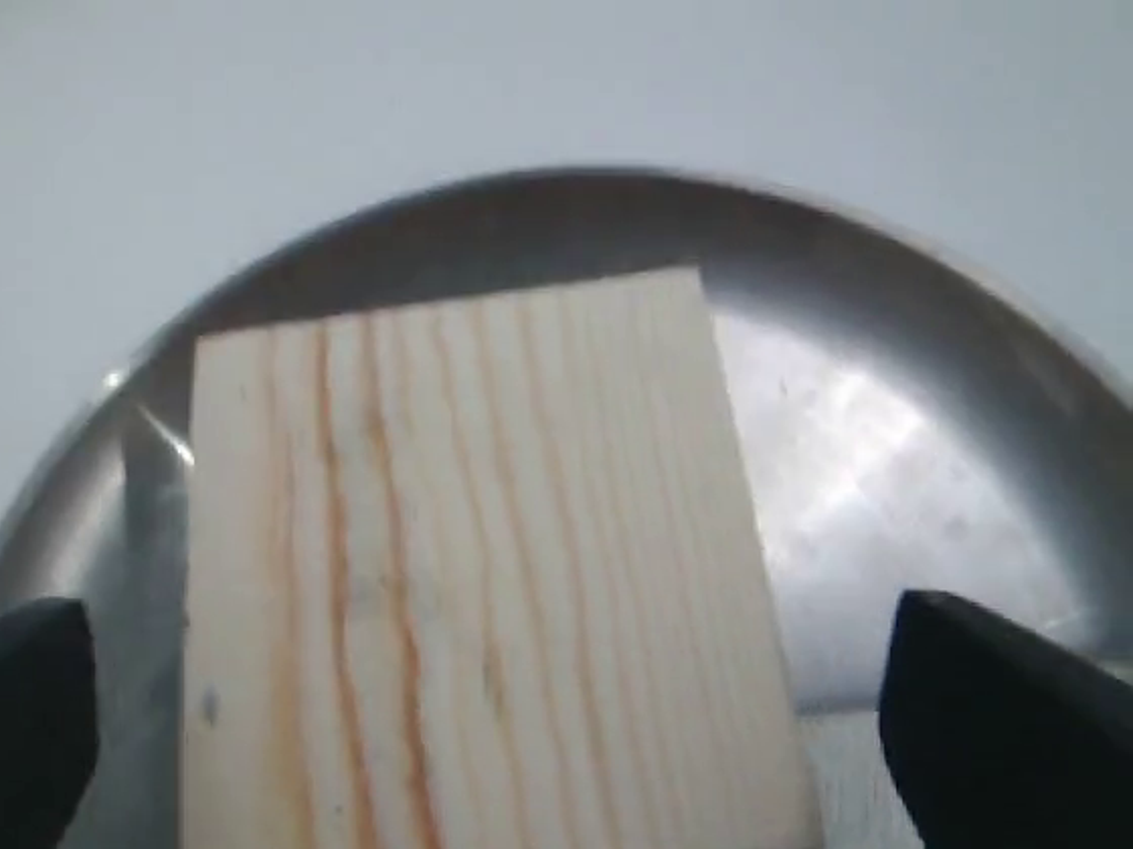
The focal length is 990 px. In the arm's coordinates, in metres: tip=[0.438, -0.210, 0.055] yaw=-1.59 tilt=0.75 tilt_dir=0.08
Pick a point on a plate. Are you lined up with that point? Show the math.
Plate: at (933, 443)
Where the gripper would land if it went straight down: (502, 718)
Gap right in the image ≈ 0.089 m
Gap up in the image ≈ 0.066 m
Image right, in the arm's axes = (cos(yaw), sin(yaw)) = (cos(-1.59), sin(-1.59)) = (-0.019, -1.000)
Image up, in the arm's axes = (-sin(yaw), cos(yaw)) = (1.000, -0.019)
Move = gap right * image right + gap up * image up = 0.089 * (-0.019, -1.000) + 0.066 * (1.000, -0.019) = (0.064, -0.090) m
Target = tip + move = (0.438, -0.210) + (0.064, -0.090) = (0.502, -0.300) m
Distance to move = sqrt(0.064^2 + (-0.090)^2) = 0.110 m
Lined up (within 0.02 m)? 0.110 >= 0.02, so no
